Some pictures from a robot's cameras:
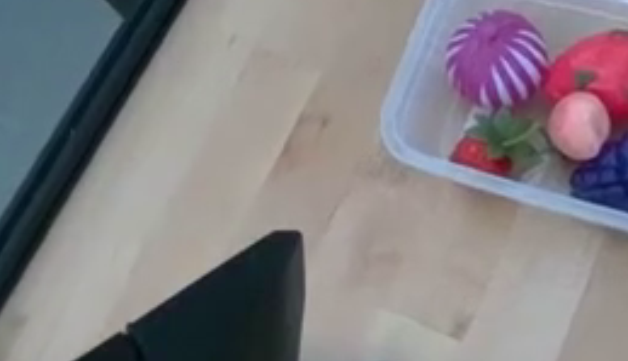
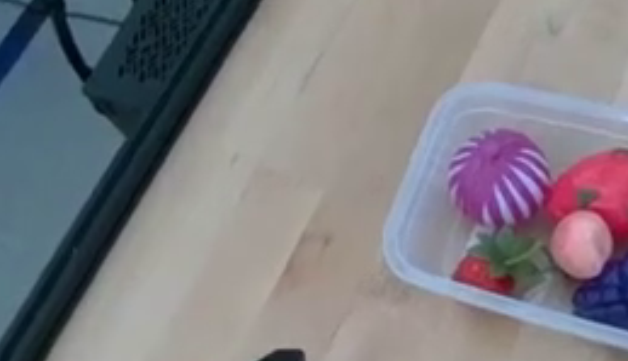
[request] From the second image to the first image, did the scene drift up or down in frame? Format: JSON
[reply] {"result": "up"}
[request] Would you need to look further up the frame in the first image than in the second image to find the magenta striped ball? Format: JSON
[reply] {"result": "yes"}
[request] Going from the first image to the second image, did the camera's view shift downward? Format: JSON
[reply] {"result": "no"}
